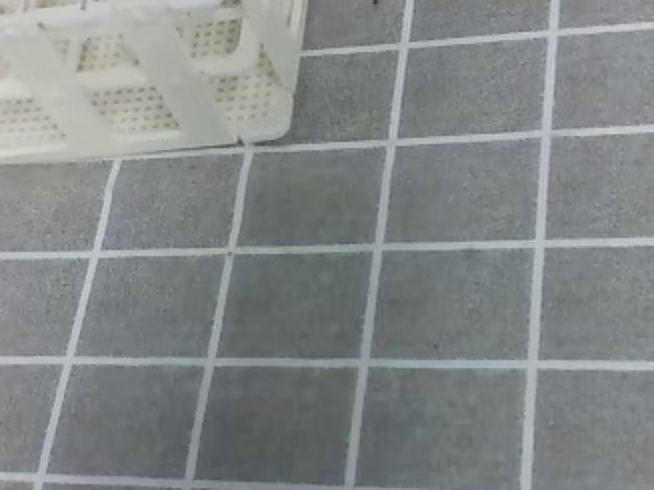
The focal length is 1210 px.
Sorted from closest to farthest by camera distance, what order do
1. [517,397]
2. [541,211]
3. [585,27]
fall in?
[517,397] < [541,211] < [585,27]

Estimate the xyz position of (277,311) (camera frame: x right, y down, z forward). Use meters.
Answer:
(-0.015, 0.020, 0.361)

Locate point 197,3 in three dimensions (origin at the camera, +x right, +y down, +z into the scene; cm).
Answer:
(-3.6, -6.7, 34.1)

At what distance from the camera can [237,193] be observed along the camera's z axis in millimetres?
387

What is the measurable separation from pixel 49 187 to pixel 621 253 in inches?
7.42

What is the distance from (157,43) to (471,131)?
98 mm

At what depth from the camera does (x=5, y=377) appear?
37.4 centimetres

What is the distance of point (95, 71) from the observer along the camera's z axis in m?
0.374

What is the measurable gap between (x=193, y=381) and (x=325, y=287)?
4.8cm

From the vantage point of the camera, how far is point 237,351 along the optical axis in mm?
357

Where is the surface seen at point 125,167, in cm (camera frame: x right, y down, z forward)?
(-6.7, -2.6, 40.5)

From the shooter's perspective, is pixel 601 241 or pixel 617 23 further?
pixel 617 23

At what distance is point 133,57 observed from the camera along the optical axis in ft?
1.214

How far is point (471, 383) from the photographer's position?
33.3 cm

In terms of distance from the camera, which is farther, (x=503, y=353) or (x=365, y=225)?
(x=365, y=225)

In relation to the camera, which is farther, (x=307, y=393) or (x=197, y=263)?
(x=197, y=263)

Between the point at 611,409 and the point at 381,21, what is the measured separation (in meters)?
0.157

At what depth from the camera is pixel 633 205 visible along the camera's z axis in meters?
0.349

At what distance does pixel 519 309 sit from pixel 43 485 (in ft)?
0.481

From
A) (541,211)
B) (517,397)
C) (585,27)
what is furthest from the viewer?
(585,27)

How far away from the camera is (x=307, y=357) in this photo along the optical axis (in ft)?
1.148

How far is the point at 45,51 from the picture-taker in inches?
14.25

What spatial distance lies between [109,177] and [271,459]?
0.121 m
